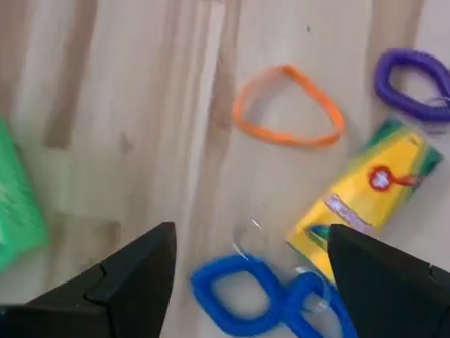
The lateral move that lines the hand up with the yellow packet at (398,159) is 3.7 inches right.
The forward offset of the yellow packet at (398,159) from the gripper's fingertips along the approach axis is 3.4 inches.
